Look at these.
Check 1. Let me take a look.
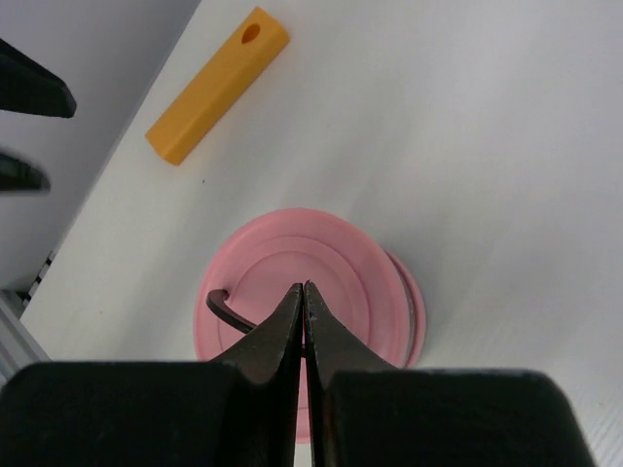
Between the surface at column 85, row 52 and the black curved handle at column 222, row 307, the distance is forty-six centimetres.
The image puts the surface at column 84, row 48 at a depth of forty-seven centimetres.
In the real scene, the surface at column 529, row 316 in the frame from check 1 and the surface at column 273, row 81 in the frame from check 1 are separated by thirty-four centimetres, point to point.
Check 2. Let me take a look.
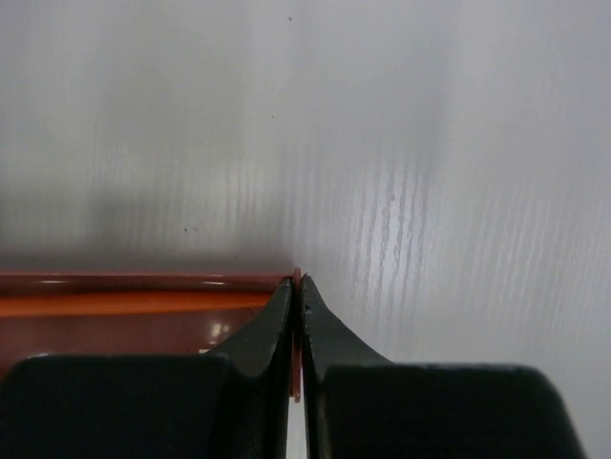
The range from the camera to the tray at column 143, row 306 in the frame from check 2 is fifteen centimetres.
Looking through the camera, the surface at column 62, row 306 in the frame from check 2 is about fifteen centimetres away.
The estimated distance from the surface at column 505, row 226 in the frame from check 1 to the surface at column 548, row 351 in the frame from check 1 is ten centimetres.
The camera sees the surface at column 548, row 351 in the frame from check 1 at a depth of twenty-eight centimetres.
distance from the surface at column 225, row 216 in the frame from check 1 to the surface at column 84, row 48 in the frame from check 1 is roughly twenty-nine centimetres
